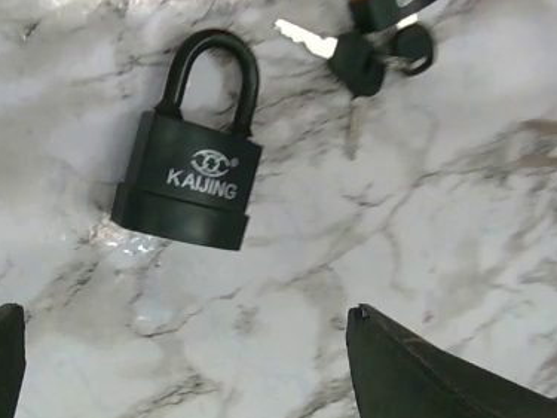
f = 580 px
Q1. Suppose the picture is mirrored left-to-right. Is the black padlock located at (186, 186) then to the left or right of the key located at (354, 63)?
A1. right

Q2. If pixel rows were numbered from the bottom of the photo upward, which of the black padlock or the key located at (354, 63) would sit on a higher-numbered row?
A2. the key

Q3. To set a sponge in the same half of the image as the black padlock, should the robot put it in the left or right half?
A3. left

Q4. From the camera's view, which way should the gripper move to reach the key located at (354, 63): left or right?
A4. right

